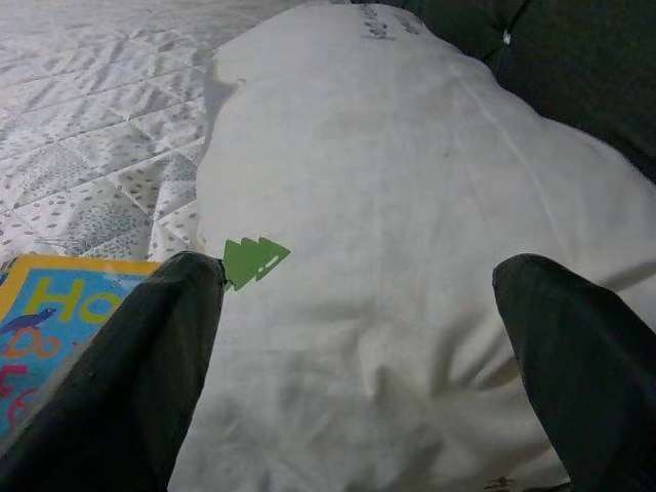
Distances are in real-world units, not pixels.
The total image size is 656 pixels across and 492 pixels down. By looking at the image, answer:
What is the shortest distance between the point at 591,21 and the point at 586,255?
22.9 centimetres

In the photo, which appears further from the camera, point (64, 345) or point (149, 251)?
point (149, 251)

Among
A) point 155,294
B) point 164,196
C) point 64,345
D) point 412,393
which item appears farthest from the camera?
point 164,196

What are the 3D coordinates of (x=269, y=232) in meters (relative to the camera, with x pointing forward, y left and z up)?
(0.245, 0.034, 0.006)

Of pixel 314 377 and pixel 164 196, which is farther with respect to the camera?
pixel 164 196

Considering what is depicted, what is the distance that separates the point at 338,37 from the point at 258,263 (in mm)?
252

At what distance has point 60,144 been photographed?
1.711ft

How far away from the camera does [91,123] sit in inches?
22.10

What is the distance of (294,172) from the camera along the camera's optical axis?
0.876 feet

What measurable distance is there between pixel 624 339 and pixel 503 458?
186 mm

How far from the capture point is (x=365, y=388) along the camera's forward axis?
0.671ft

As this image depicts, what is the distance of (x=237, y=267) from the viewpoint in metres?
0.24

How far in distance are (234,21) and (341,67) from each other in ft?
2.26

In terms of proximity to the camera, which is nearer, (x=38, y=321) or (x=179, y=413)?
(x=179, y=413)

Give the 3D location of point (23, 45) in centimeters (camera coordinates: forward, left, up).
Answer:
(72.0, 52.2, 33.8)

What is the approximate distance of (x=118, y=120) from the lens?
22.61 inches

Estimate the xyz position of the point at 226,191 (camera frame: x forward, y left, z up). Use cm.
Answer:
(29.2, 7.1, 3.6)

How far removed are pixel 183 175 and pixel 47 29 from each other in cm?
55.2

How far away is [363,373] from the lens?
205 millimetres

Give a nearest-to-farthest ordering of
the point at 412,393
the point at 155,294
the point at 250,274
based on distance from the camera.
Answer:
the point at 155,294 < the point at 412,393 < the point at 250,274

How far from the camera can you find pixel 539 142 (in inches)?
10.25

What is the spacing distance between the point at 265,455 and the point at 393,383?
0.263 ft

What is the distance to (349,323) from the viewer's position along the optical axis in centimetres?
20.8
